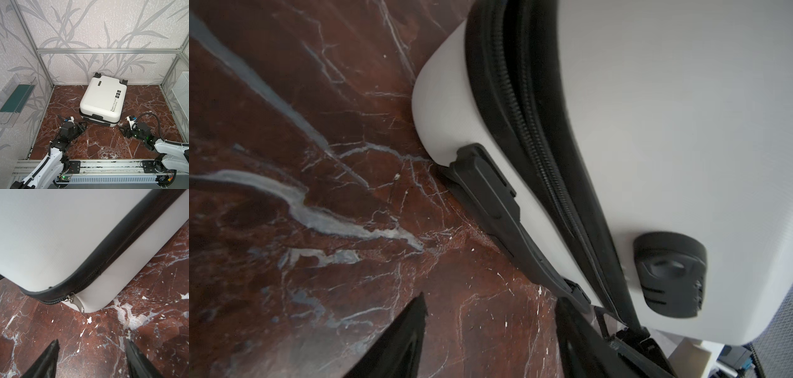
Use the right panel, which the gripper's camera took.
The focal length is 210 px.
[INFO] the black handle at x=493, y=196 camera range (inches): 5.0
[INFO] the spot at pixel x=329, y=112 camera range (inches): 5.1
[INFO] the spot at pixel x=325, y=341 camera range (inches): 4.7
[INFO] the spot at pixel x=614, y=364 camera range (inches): 2.4
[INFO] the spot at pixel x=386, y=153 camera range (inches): 6.1
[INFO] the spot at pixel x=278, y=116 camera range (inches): 4.4
